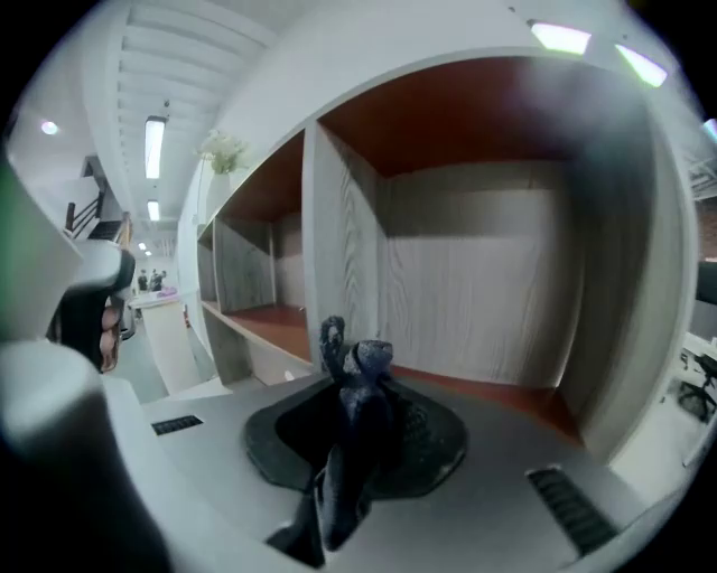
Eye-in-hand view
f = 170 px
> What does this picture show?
A fisheye view from a gripper facing an open, empty-looking cubby of a shelving unit in a bright indoor space, with flowers on top of the unit and a few people far in the background.
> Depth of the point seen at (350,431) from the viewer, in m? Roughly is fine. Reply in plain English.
Roughly 0.08 m.
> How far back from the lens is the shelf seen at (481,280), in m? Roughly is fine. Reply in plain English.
It's roughly 0.17 m from the lens.
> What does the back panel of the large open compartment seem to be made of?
It seems to be made of wood or a wood-grain board.
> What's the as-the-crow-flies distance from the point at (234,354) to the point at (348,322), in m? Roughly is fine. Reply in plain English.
Somewhere around 0.63 m.
